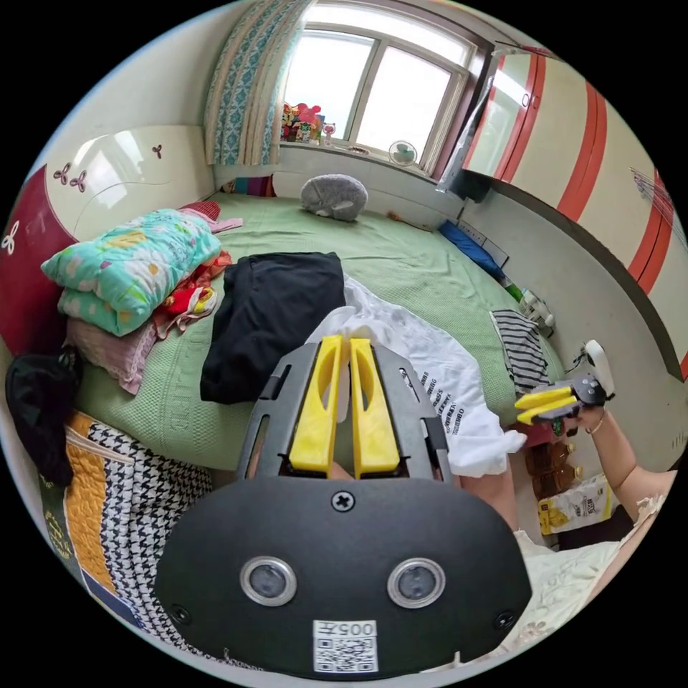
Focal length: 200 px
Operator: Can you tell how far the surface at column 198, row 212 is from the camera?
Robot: 78.2 centimeters.
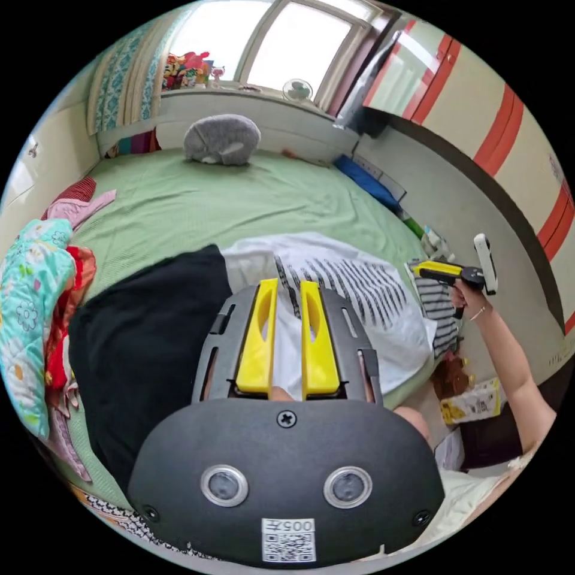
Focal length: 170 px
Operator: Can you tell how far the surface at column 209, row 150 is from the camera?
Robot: 72.2 centimeters.
